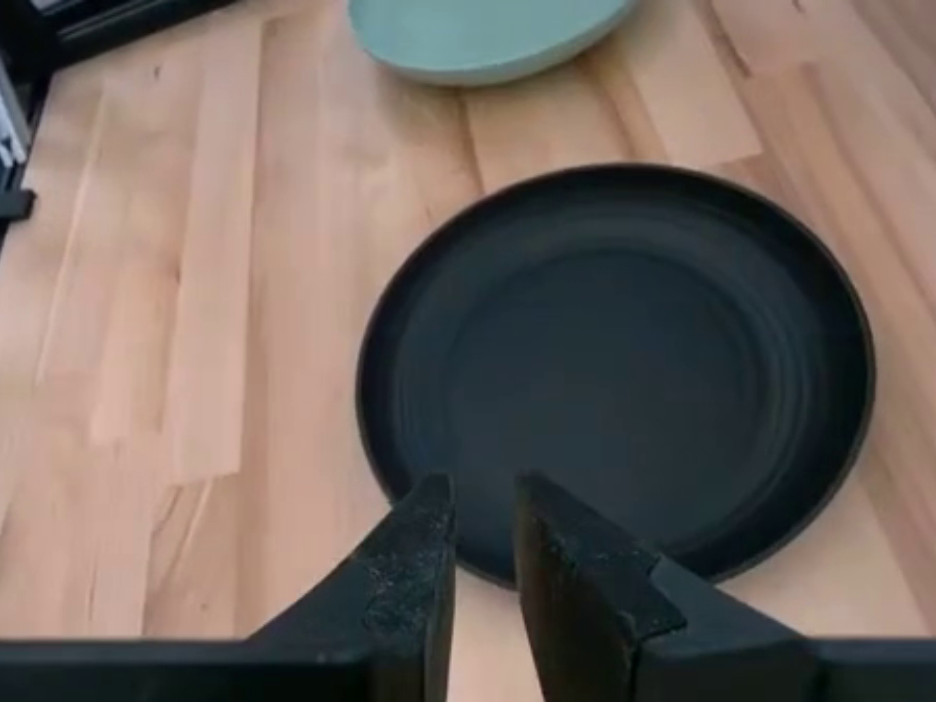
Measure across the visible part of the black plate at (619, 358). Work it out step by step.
Physical size ~ 19.3 cm
Edges: (357, 381), (873, 365)
Size in the image = sqrt((873 - 357)**2 + (381 - 365)**2) = 516 px
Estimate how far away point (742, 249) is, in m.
0.28
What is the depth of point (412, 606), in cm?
6.3
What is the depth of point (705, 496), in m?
0.24
